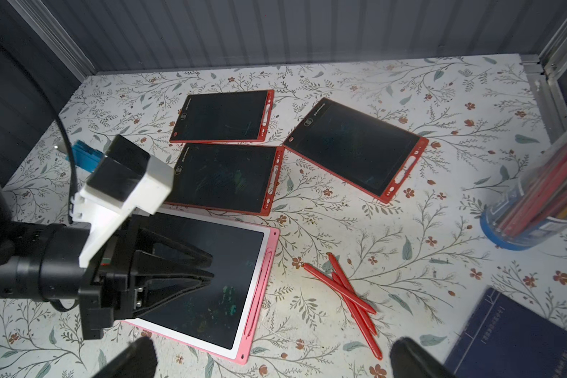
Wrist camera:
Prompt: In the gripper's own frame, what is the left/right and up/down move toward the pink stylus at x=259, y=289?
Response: Left 29 millimeters and down 167 millimeters

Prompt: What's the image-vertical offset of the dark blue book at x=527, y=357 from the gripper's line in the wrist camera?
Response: Down 162 millimeters

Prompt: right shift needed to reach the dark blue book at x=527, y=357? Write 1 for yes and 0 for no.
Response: 1

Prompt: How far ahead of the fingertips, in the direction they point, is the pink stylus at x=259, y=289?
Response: 214 millimeters

